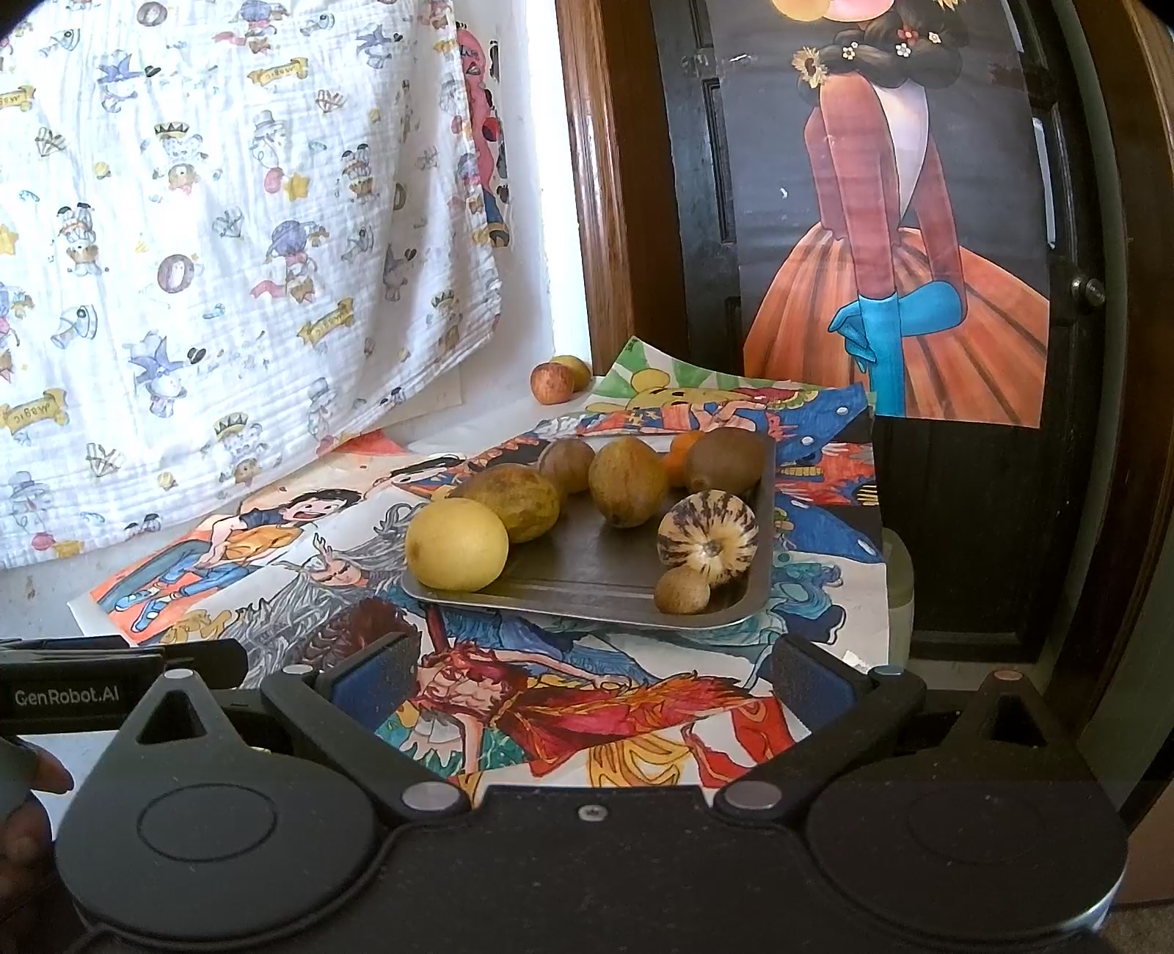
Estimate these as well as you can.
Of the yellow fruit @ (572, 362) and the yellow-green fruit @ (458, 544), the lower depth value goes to the yellow-green fruit.
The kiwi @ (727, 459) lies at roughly 36.8 centimeters from the camera.
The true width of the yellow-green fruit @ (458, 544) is 5.7 centimeters.
